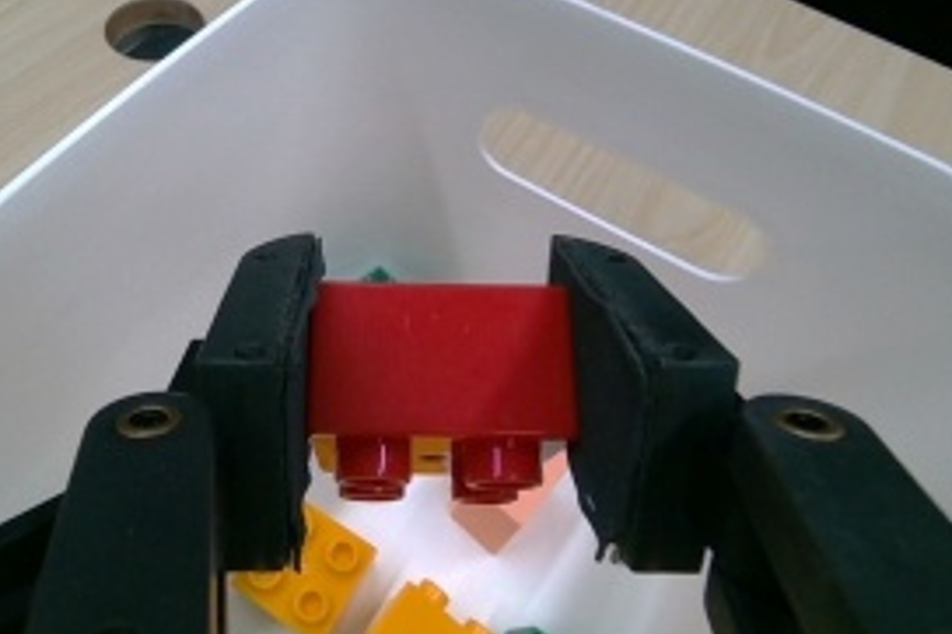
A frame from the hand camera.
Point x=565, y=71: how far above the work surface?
approx. 13.1 cm
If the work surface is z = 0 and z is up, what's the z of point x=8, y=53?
approx. 0.0 cm
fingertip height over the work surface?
approx. 16.1 cm
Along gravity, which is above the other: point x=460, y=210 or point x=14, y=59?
point x=460, y=210
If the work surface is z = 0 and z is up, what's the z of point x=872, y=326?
approx. 10.5 cm
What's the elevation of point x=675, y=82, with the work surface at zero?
approx. 14.0 cm
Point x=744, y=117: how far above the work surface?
approx. 14.0 cm
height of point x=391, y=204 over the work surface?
approx. 5.9 cm
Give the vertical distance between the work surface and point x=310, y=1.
approx. 13.9 cm
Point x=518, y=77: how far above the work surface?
approx. 12.3 cm
